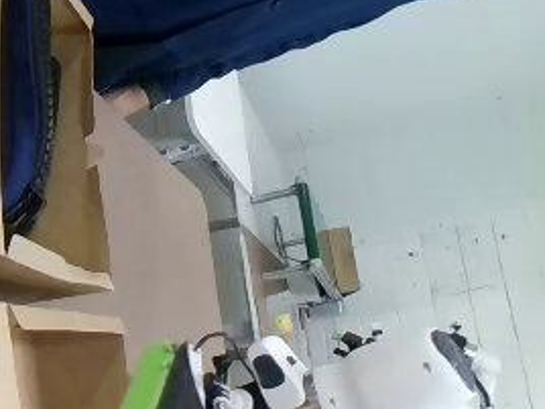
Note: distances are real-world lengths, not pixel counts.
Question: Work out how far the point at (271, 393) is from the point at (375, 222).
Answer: Looks like 2.92 m.

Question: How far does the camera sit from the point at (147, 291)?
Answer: Looks like 0.92 m.

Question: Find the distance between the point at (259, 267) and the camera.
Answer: It's roughly 2.44 m from the lens.

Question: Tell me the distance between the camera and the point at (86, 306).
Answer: The depth is 0.72 m.

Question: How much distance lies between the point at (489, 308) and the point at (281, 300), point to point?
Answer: Somewhere around 1.22 m.

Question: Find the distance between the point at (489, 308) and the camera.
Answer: I'd say 3.26 m.

